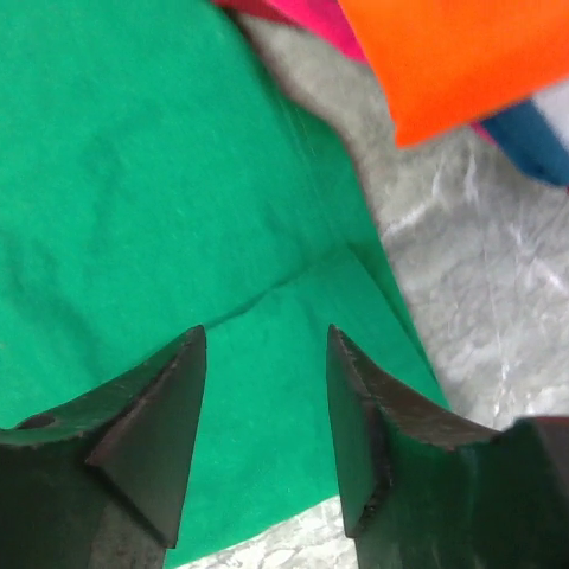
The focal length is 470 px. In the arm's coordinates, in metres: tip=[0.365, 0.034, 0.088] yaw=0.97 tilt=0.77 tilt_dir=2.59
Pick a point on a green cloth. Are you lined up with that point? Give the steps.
Green cloth: at (112, 186)
Going straight down, the gripper lands at: (279, 304)
Gap right in the picture ≈ -0.078 m
Gap up in the picture ≈ 0.055 m
Picture right, in the arm's axes = (cos(yaw), sin(yaw)) = (cos(0.97), sin(0.97)) = (0.565, 0.825)
Picture up, in the arm's axes = (-sin(yaw), cos(yaw)) = (-0.825, 0.565)
Move = gap right * picture right + gap up * picture up = -0.078 * (0.565, 0.825) + 0.055 * (-0.825, 0.565) = (-0.089, -0.033) m
New position = tip + move = (0.365, 0.034) + (-0.089, -0.033) = (0.276, 0.001) m
Distance to move = sqrt((-0.089)^2 + (-0.033)^2) = 0.095 m
Lined up (within 0.02 m)? 0.095 >= 0.02, so no
